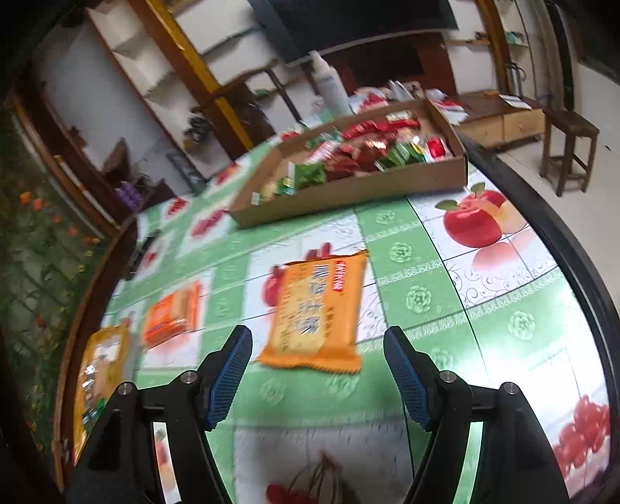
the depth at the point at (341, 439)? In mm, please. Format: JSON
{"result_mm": 126}
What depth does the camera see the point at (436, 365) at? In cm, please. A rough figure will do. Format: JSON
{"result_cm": 13}
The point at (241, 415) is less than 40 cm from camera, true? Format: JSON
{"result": true}
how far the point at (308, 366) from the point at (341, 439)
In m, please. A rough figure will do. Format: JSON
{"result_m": 0.06}
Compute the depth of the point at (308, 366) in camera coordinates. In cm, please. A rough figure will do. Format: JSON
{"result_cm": 16}
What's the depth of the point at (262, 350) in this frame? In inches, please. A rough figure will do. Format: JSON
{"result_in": 7}
